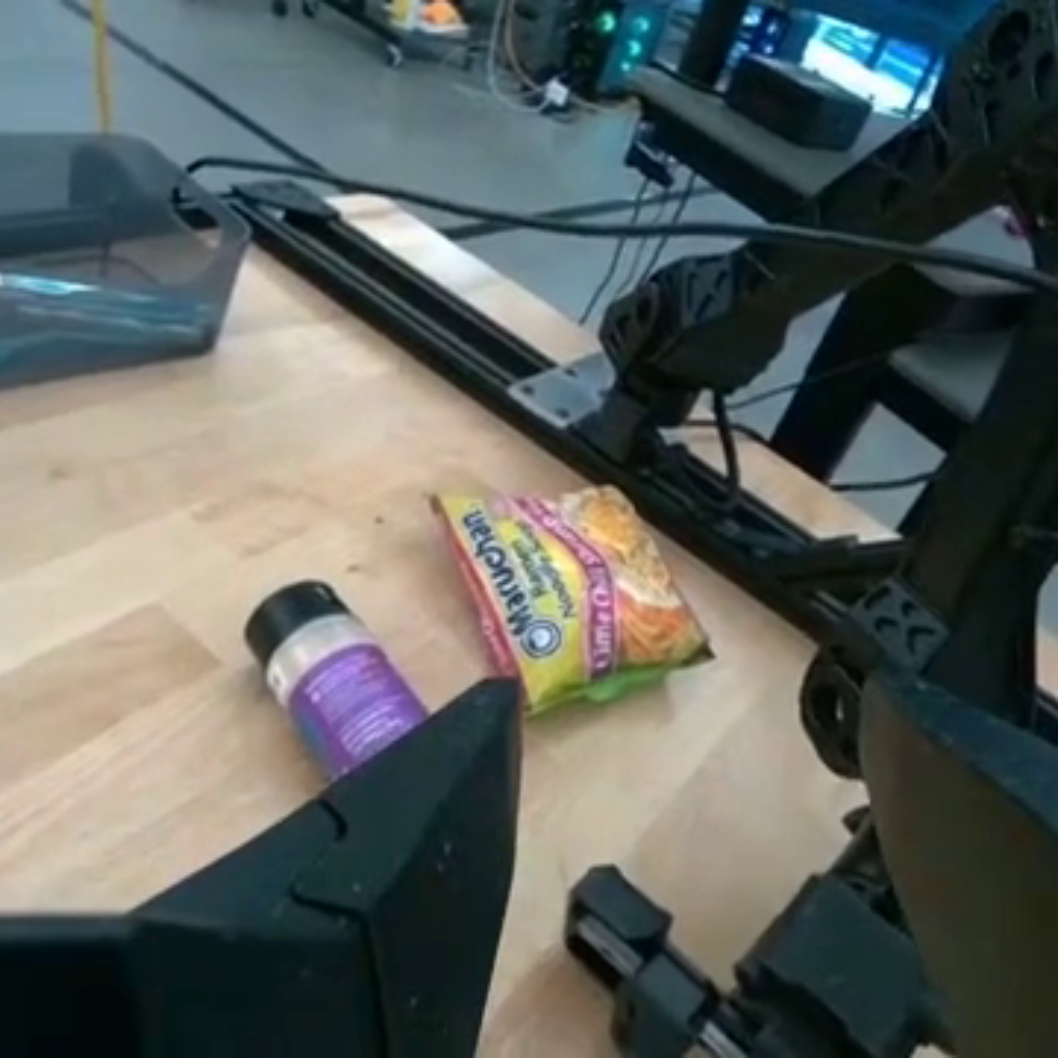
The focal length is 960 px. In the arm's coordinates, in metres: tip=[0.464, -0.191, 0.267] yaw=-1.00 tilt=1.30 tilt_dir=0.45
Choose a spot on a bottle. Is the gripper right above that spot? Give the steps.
Bottle: at (336, 686)
Where the gripper would land: below the image
Gap right in the image ~ -0.028 m
Gap up in the image ~ 0.194 m
Image right, in the arm's axes = (cos(yaw), sin(yaw)) = (cos(-1.00), sin(-1.00)) = (0.540, -0.841)
Image up, in the arm's axes = (-sin(yaw), cos(yaw)) = (0.841, 0.540)
Move = gap right * image right + gap up * image up = -0.028 * (0.540, -0.841) + 0.194 * (0.841, 0.540) = (0.148, 0.128) m
Goal = tip + move = (0.464, -0.191) + (0.148, 0.128) = (0.612, -0.063) m
Length of the move = sqrt(0.148**2 + 0.128**2) = 0.196 m
Lined up (within 0.02 m)? 0.196 >= 0.02, so no
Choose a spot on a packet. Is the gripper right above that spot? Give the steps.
Packet: at (592, 627)
Where the gripper would land: below the image
Gap right in the image ~ 0.083 m
Gap up in the image ~ 0.277 m
Image right, in the arm's axes = (cos(yaw), sin(yaw)) = (cos(-1.00), sin(-1.00)) = (0.540, -0.841)
Image up, in the arm's axes = (-sin(yaw), cos(yaw)) = (0.841, 0.540)
Move = gap right * image right + gap up * image up = 0.083 * (0.540, -0.841) + 0.277 * (0.841, 0.540) = (0.278, 0.080) m
Goal = tip + move = (0.464, -0.191) + (0.278, 0.080) = (0.742, -0.111) m
Length of the move = sqrt(0.278**2 + 0.080**2) = 0.289 m
Lined up (within 0.02 m)? 0.289 >= 0.02, so no
